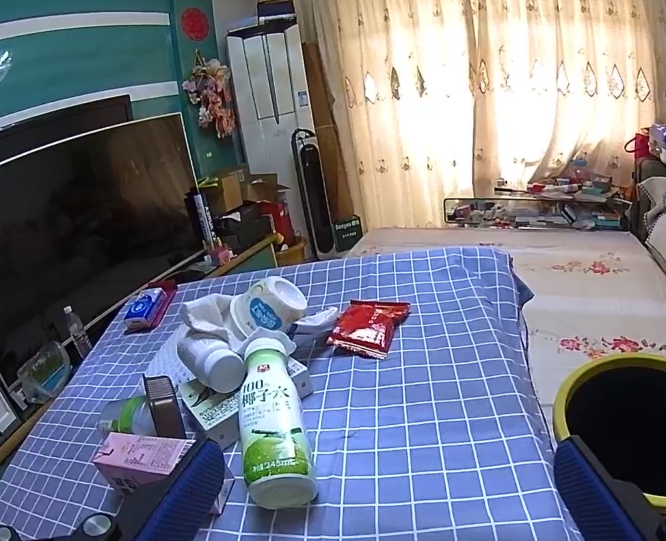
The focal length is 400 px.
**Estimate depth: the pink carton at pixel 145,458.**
about 0.27 metres

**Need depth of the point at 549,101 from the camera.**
about 2.33 metres

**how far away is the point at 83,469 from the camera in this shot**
about 0.33 metres

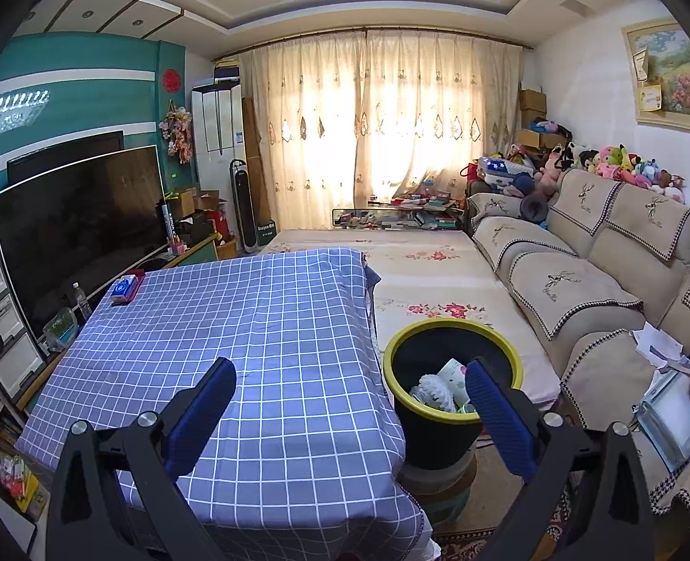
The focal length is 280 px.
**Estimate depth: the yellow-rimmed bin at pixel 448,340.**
about 0.51 metres

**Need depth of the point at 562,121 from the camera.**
about 1.68 metres

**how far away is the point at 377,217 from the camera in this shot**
about 2.69 metres

